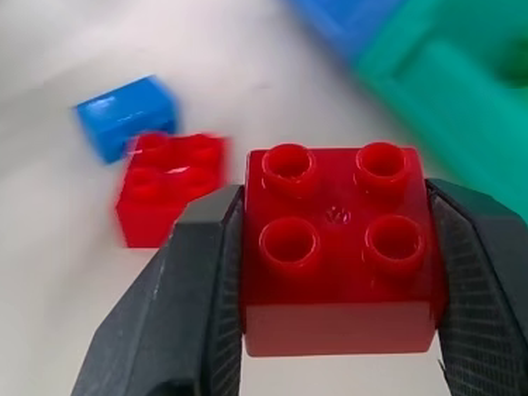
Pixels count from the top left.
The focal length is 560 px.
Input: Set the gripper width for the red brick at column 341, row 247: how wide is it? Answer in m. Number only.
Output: 0.030
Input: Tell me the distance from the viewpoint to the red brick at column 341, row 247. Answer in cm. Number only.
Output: 8.7
